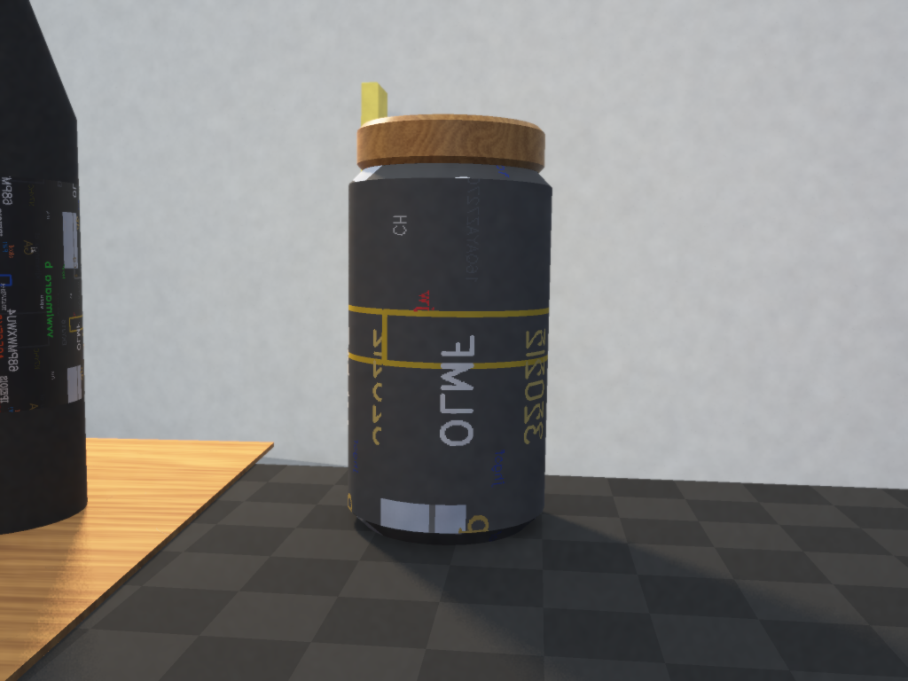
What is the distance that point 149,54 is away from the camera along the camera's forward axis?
13.002 ft

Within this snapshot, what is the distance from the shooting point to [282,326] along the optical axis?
151.52 inches

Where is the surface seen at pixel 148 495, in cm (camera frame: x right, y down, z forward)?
(-11.6, 5.9, 32.4)

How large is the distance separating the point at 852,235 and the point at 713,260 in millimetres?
480

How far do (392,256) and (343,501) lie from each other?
4.27 inches

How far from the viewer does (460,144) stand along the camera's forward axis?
26.4cm

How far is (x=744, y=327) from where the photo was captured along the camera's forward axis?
317.8 cm

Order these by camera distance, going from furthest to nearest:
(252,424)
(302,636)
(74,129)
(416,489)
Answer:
1. (252,424)
2. (74,129)
3. (416,489)
4. (302,636)

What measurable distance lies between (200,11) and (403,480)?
405.1 cm

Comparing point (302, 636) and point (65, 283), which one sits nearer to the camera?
point (302, 636)

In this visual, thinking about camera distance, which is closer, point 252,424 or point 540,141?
point 540,141

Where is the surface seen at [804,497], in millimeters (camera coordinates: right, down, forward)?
(141, 63, 343)

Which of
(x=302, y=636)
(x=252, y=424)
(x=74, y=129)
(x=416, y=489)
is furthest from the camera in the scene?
(x=252, y=424)

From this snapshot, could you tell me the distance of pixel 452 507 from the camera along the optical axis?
27.2cm

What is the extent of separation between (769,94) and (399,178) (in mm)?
3156

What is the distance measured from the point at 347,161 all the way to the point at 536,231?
3504 millimetres

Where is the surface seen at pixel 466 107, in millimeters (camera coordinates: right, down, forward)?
(52, -947, 3467)

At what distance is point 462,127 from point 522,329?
0.067m

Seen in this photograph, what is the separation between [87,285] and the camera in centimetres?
420.3

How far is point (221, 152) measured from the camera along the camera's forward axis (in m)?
3.878

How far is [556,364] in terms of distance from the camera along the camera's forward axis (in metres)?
3.434

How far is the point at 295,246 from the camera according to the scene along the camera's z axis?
379.0cm

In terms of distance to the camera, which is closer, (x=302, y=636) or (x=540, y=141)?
(x=302, y=636)
